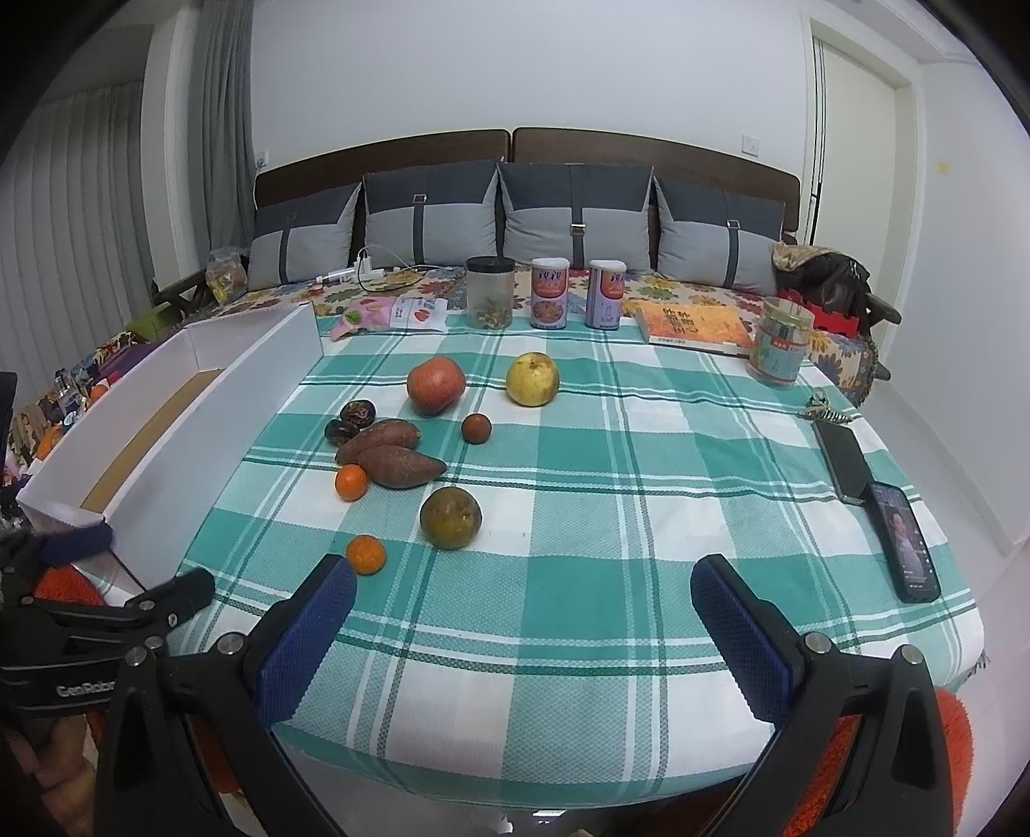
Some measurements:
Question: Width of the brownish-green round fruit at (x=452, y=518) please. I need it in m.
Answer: About 0.046 metres

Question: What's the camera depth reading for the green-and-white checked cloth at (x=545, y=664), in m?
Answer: About 0.233 metres

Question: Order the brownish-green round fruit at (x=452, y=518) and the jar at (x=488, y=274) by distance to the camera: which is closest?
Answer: The brownish-green round fruit

